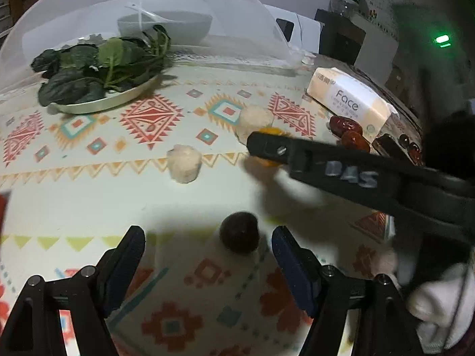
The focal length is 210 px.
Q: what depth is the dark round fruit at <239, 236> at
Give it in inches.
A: About 4.8 in
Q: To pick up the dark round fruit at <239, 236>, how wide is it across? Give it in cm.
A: About 2.6 cm
